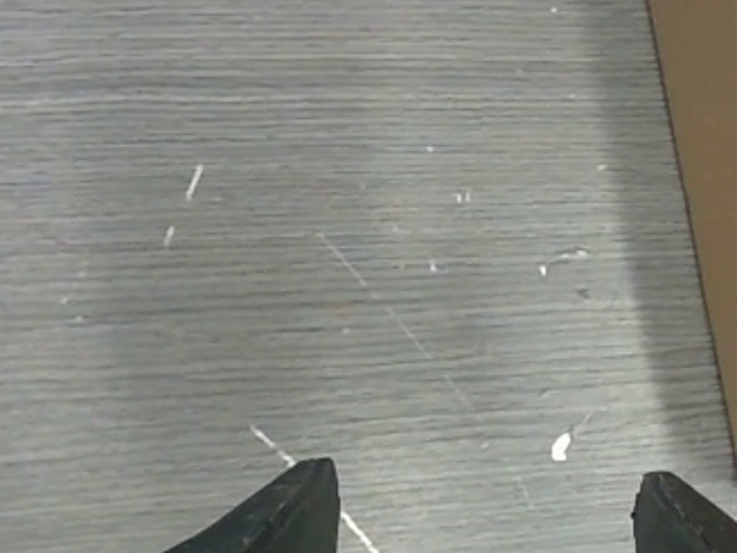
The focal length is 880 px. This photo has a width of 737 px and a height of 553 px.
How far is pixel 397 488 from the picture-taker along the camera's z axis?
0.275 metres

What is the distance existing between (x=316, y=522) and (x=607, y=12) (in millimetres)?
200

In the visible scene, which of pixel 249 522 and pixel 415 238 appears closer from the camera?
pixel 249 522

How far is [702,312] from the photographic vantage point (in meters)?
0.277

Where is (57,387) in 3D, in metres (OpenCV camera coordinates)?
(-0.090, 0.033, 0.271)

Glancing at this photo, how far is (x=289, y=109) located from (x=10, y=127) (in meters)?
0.077

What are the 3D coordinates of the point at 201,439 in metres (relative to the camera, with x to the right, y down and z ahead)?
(-0.050, 0.049, 0.273)

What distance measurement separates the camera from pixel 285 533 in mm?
111

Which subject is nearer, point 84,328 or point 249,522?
point 249,522

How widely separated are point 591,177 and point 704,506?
6.87 inches

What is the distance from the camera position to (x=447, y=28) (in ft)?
0.888

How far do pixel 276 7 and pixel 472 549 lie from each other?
175 millimetres

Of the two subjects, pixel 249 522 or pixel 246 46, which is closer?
pixel 249 522

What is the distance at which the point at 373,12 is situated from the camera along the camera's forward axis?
27.0 cm

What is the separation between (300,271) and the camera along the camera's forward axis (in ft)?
0.892

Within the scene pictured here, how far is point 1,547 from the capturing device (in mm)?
272

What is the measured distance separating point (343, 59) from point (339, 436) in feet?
0.369

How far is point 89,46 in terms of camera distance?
0.268 metres

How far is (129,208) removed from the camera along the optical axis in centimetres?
27.0

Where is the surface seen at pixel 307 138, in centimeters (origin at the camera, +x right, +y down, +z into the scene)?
(-1.7, -4.0, 27.0)

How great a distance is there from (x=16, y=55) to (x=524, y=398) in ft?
0.577
